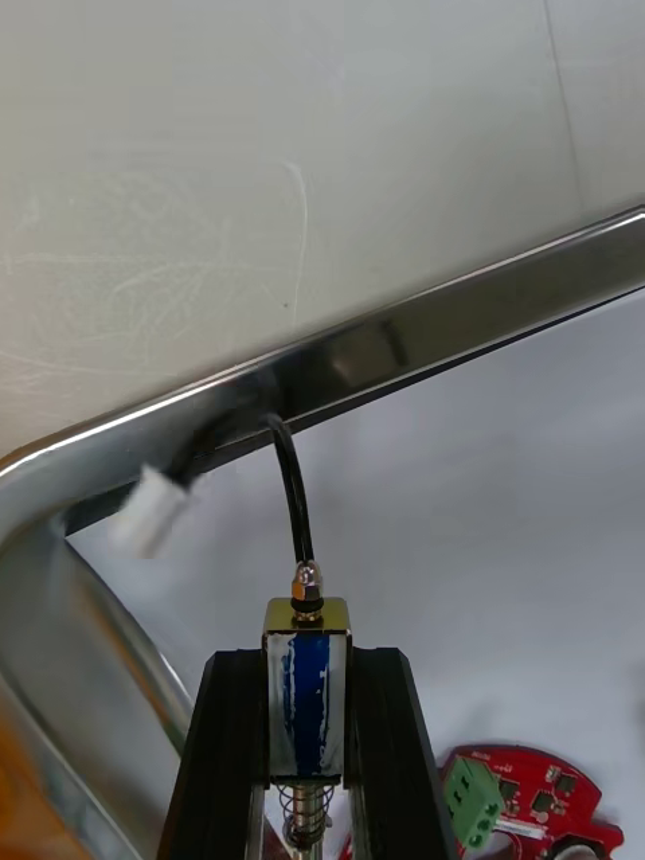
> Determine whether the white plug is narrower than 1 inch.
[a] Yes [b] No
[a] Yes
